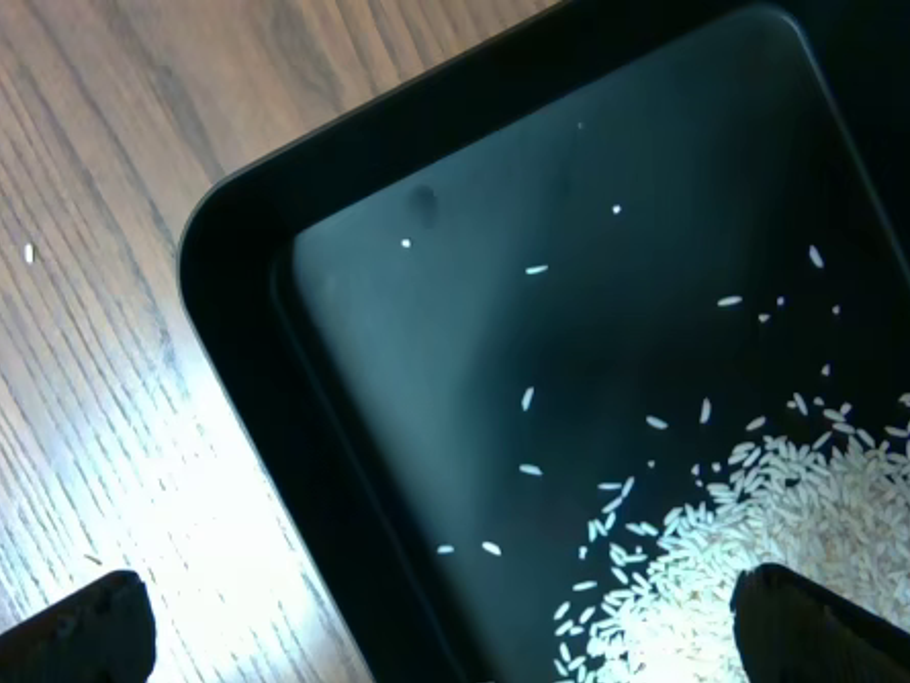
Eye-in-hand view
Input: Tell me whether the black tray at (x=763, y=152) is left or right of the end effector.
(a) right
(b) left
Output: (a)
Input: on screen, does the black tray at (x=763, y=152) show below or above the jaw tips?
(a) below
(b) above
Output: (b)
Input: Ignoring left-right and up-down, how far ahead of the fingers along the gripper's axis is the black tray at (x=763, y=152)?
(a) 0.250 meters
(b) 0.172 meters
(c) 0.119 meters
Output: (c)
